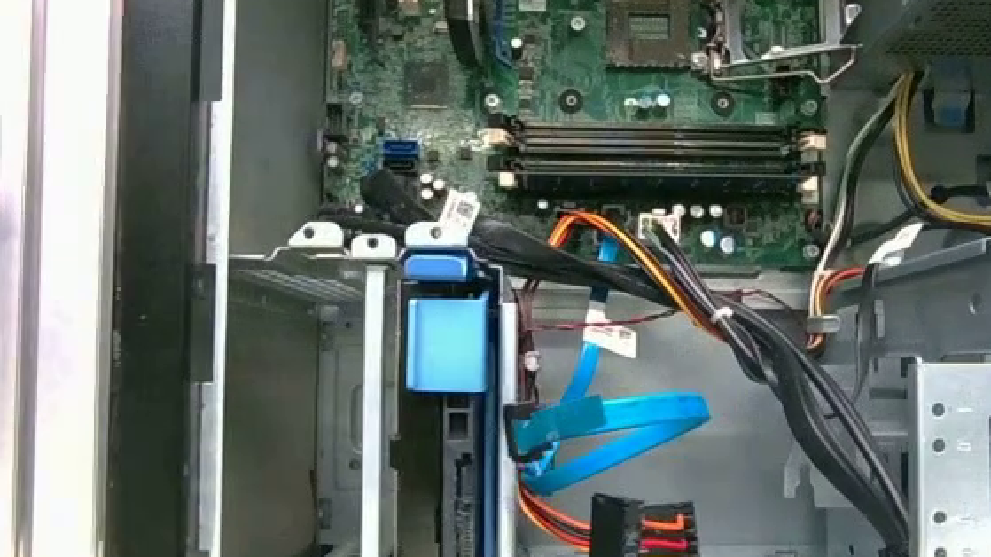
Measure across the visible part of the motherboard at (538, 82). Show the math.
Real size ≈ 24.2 cm
Edge pixels: (328, 78), (821, 88)
Size in pixels = √((821 − 328)² + (88 − 78)²) = 493 px
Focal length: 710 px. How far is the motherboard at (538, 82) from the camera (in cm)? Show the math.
Distance from the camera = focal length × real size ÷ size in pixels = 710 × 24.2 ÷ 493 = 34.9 cm
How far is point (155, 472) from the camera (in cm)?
18.0
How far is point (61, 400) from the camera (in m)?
0.353
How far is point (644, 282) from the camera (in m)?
0.292
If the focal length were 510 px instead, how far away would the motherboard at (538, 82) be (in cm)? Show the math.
Distance from the camera = focal length × real size ÷ size in pixels = 510 × 24.2 ÷ 493 = 25.0 cm
